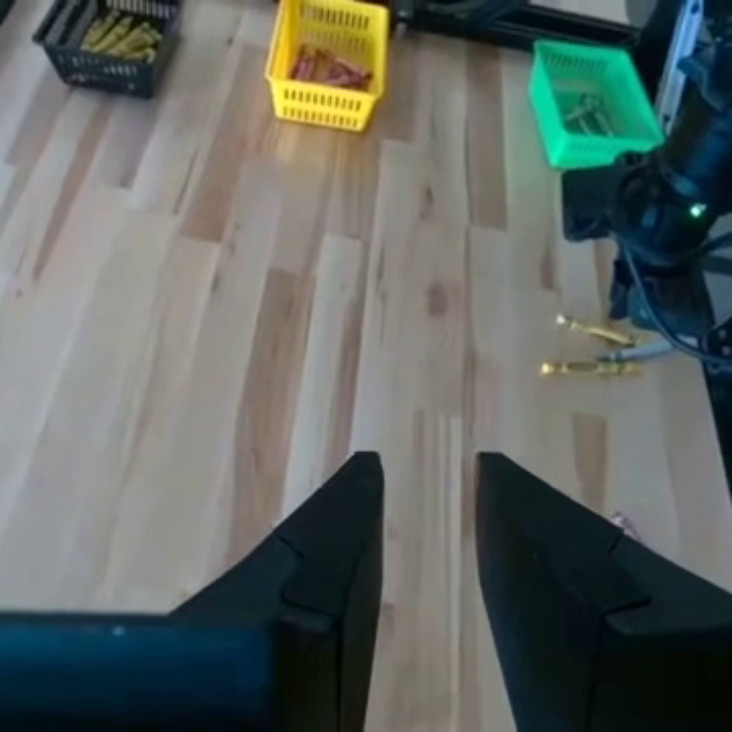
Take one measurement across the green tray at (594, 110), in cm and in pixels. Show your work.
Actual size: about 12.8 cm
Opposite edges: (534, 114), (640, 82)
Size in pixels = sqrt((640 - 534)^2 + (114 - 82)^2) = 111 px
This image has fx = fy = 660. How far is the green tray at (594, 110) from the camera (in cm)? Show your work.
Depth = focal length * actual size / size in pixels = 660 * 12.8 / 111 = 76.1 cm
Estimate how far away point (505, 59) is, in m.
0.786
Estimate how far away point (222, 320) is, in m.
0.542
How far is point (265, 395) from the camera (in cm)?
51.4
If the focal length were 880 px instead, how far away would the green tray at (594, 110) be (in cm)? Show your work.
Depth = focal length * actual size / size in pixels = 880 * 12.8 / 111 = 101.5 cm
